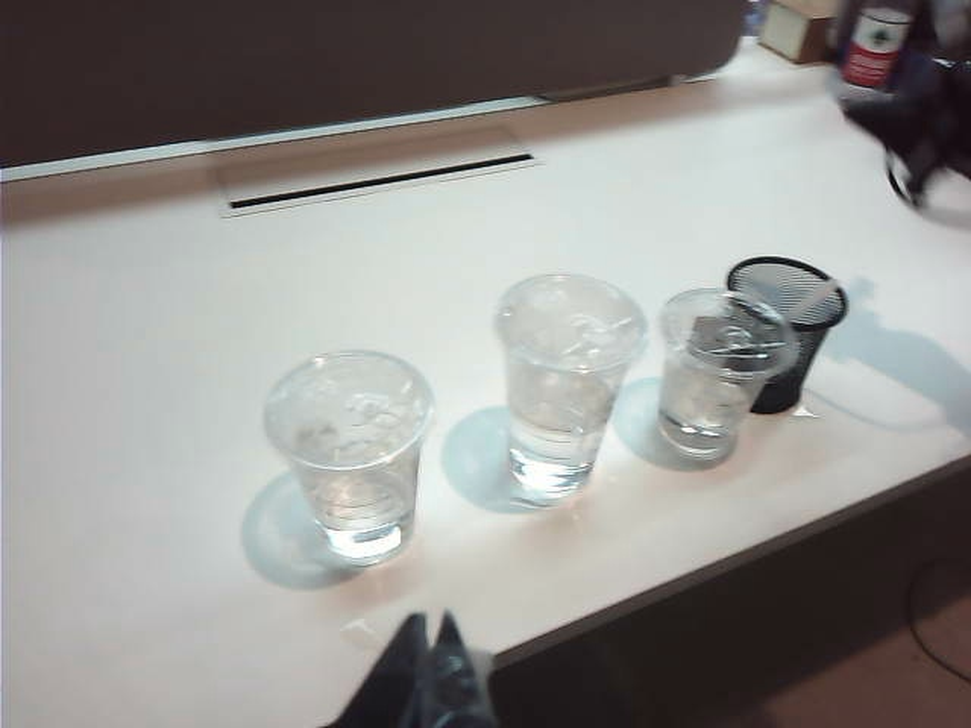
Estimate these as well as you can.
left or right from the gripper to the cup seen at (349,416) - Left
the cup seen at (349,416) forward offset from the fingertips along the approach axis - 266 mm
